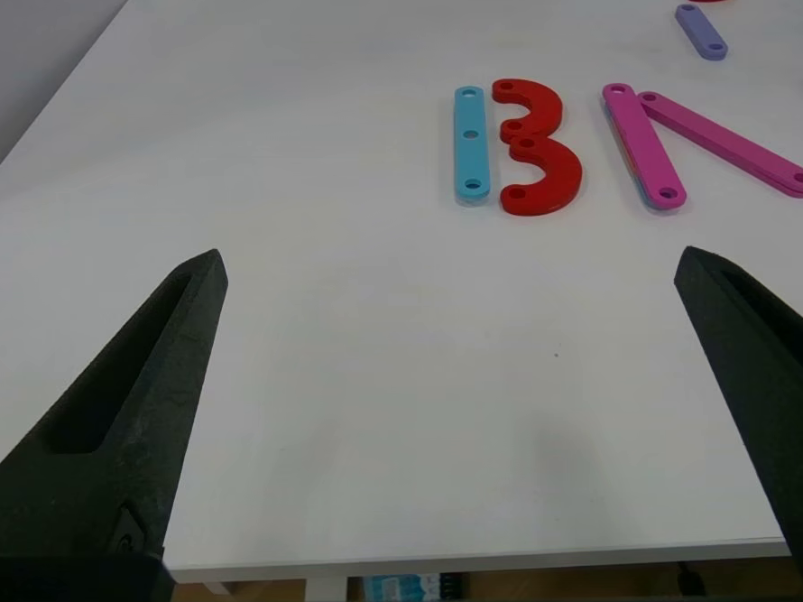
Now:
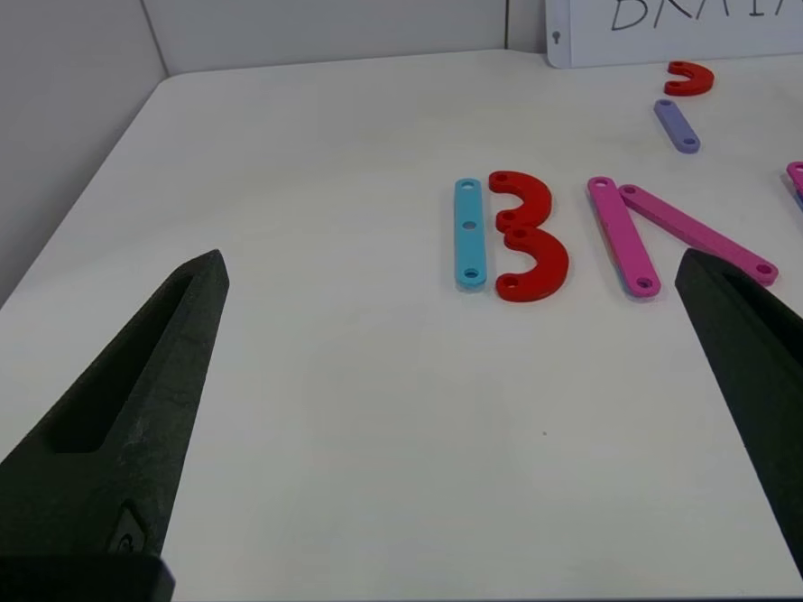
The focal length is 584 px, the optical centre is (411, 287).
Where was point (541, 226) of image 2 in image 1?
[551, 135]
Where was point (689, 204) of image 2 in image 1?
[716, 112]
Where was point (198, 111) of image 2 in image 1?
[172, 24]
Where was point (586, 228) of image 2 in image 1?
[600, 137]
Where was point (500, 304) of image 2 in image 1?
[505, 218]
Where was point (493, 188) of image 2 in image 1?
[496, 97]
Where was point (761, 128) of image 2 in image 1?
[795, 33]
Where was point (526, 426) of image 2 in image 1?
[535, 347]
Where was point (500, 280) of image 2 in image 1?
[505, 191]
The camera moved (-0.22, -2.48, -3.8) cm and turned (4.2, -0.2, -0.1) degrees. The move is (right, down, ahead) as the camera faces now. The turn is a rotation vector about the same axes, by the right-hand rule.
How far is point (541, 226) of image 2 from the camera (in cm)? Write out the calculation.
In image 1: (551, 135)
Lens distortion: small
With the camera's turn undone = (551, 135) rotated by (-4.2, 0.2, 0.1) degrees = (551, 180)
Parallax in y = 180 - 226 = -46 px
Pixels from centre = 180 - 287 = -107 px
Depth = (focal length * move down - pixels from centre * move ahead) / parallax = (584 * (-2.48) - (-107) * (-3.8)) / (-46) = (-1448.32 - 406.6) / (-46) = -1854.92 / (-46) = 40.3 cm
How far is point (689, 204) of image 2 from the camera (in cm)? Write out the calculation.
In image 1: (716, 112)
Lens distortion: small
With the camera's turn undone = (716, 112) rotated by (-4.2, 0.2, 0.1) degrees = (713, 158)
Parallax in y = 158 - 204 = -46 px
Pixels from centre = 158 - 287 = -129 px
Depth = (focal length * move down - pixels from centre * move ahead) / parallax = (584 * (-2.48) - (-129) * (-3.8)) / (-46) = (-1448.32 - 490.2) / (-46) = -1938.52 / (-46) = 42.1 cm
